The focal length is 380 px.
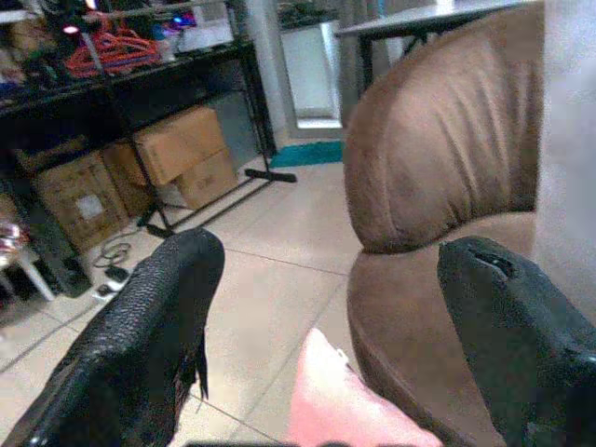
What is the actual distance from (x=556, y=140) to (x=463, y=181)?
1.257 feet

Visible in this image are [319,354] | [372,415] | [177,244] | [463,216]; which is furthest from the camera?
[463,216]

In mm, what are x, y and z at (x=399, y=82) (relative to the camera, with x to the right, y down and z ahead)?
(175, -254, 681)

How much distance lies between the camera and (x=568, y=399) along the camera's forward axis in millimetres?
58

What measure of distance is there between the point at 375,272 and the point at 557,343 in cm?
61.1

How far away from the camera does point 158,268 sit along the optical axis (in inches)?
2.90

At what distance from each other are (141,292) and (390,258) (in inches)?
25.36

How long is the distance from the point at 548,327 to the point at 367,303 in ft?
1.854

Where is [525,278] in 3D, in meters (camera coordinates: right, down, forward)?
(0.043, 0.010, 0.073)

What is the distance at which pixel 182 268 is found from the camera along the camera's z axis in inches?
2.94

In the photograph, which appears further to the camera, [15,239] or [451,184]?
[15,239]

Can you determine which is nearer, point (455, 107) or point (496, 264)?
point (496, 264)

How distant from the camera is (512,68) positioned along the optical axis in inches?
27.21

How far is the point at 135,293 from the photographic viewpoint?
2.64 inches

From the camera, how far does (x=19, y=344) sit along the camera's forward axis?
1.237 meters

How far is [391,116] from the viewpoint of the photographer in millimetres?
647

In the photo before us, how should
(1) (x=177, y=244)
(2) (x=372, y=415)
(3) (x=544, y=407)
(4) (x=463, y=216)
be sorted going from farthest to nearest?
1. (4) (x=463, y=216)
2. (2) (x=372, y=415)
3. (1) (x=177, y=244)
4. (3) (x=544, y=407)

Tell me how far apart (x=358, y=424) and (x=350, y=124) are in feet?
1.572

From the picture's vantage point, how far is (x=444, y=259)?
10.0 cm

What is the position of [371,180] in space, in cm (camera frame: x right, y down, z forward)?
(11.5, -7.4, 64.2)

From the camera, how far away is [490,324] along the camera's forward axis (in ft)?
0.252

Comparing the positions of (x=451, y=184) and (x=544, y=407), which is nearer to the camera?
(x=544, y=407)

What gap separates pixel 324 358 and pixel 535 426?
21.93 inches
